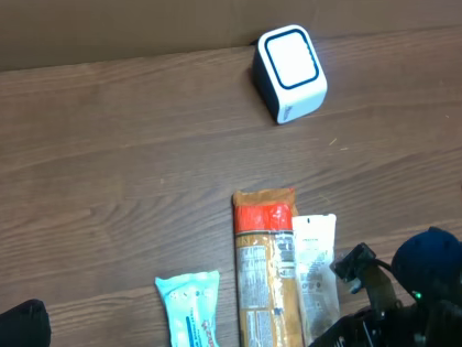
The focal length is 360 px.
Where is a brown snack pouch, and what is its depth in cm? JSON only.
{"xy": [264, 208], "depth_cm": 50.6}
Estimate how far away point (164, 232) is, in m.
0.514
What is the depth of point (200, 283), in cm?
48.1
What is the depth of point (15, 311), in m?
0.083
